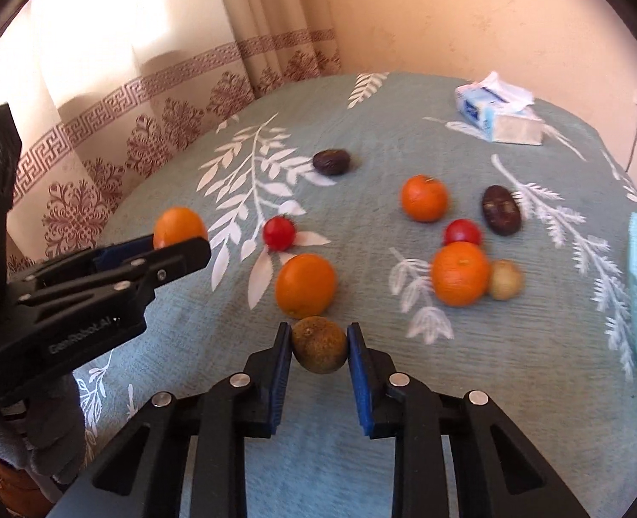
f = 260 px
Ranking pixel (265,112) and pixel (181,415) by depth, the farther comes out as pixel (265,112).
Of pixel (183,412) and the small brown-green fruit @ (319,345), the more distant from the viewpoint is the small brown-green fruit @ (319,345).
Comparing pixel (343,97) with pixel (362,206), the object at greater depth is pixel (343,97).
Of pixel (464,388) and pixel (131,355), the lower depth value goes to pixel (464,388).
